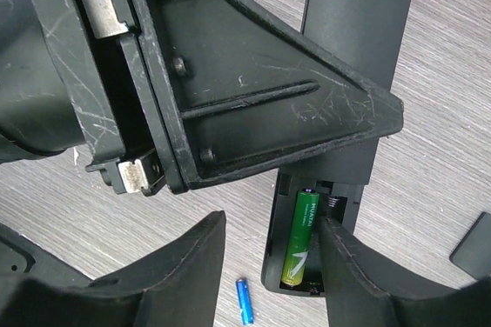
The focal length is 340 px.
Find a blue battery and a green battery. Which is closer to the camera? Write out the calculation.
Blue battery: at (245, 301), depth: about 31.8 cm
Green battery: at (300, 239), depth: about 14.3 cm
Comparison: 14.3 < 31.8
Answer: green battery
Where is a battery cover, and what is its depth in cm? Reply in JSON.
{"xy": [483, 245], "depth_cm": 31.0}
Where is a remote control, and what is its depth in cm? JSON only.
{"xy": [346, 43], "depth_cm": 12.2}
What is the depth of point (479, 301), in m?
0.039
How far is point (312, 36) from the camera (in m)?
0.123
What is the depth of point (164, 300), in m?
0.073
